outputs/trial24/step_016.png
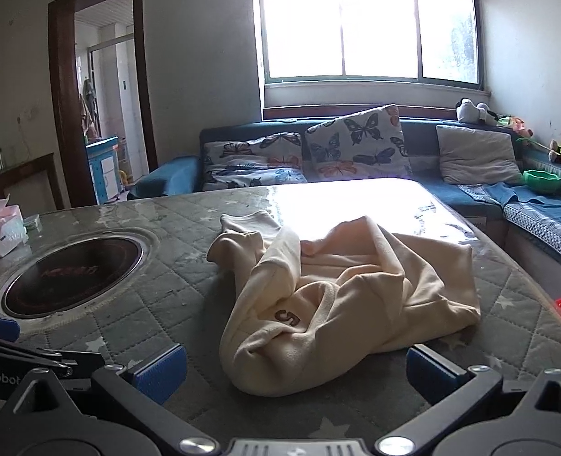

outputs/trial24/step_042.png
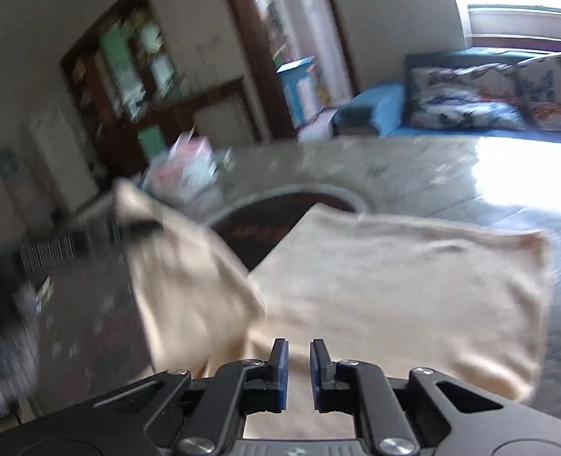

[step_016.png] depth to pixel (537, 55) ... 177 cm
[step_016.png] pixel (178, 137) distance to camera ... 225 cm
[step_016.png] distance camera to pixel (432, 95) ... 264 cm
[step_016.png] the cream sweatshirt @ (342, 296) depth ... 23 cm
